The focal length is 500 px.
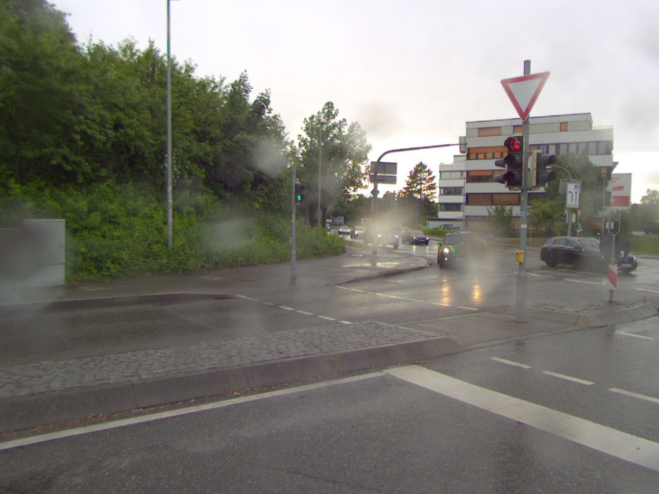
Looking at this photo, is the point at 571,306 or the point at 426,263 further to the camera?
the point at 426,263

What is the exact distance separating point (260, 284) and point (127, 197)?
21.3ft

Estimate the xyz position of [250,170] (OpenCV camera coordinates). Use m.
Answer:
(-3.61, -3.37, 22.96)

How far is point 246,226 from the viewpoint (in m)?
21.3

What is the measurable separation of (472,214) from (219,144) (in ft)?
188

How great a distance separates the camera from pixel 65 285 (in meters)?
11.6

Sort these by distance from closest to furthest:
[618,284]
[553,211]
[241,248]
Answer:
1. [618,284]
2. [241,248]
3. [553,211]

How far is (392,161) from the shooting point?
97.1ft

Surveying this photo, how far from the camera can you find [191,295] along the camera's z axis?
10.7m

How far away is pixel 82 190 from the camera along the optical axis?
15598mm

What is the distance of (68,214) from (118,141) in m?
4.28

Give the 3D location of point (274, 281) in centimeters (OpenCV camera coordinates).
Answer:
(-146, 90, 1360)

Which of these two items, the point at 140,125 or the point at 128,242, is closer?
the point at 128,242

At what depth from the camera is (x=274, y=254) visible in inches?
784

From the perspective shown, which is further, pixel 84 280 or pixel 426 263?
pixel 426 263

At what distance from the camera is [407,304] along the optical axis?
9.99 metres

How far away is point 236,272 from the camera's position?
15.0 metres

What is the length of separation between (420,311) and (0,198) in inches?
446

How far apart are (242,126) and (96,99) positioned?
23.5ft

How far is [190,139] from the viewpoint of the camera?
67.5ft

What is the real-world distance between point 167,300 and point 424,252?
20.2 m

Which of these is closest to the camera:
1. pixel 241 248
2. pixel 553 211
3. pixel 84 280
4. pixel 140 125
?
pixel 84 280

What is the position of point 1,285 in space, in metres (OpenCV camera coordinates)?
(-6.99, 0.77, 10.82)
